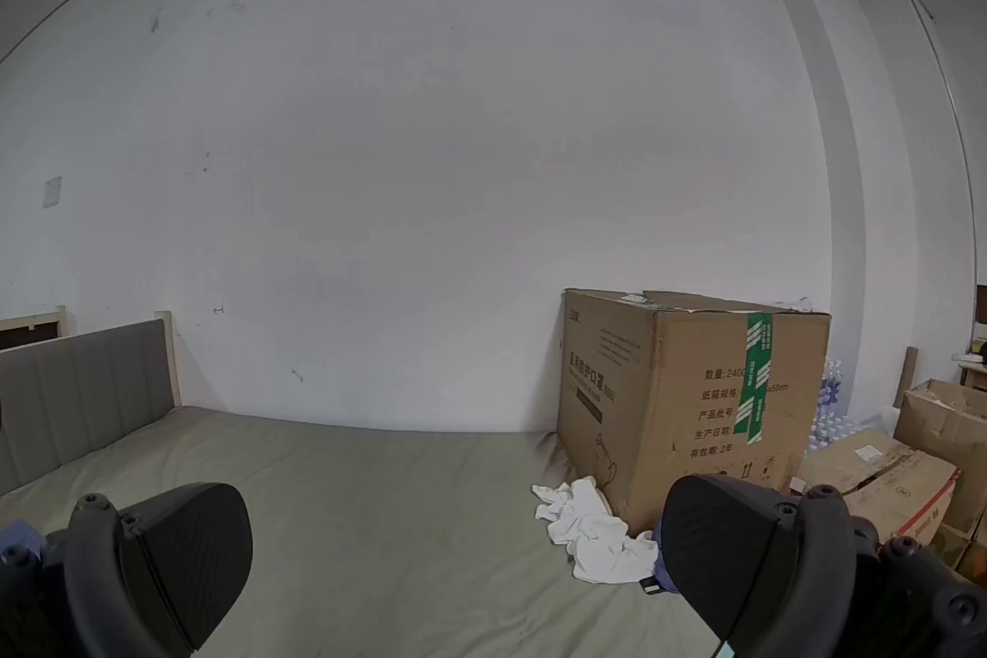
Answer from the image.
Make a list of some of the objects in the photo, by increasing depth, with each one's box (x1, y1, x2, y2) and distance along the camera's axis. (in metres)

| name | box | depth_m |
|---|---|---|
| large brown cardboard box | [559, 290, 829, 536] | 0.600 |
| white cloth | [531, 476, 658, 584] | 0.661 |

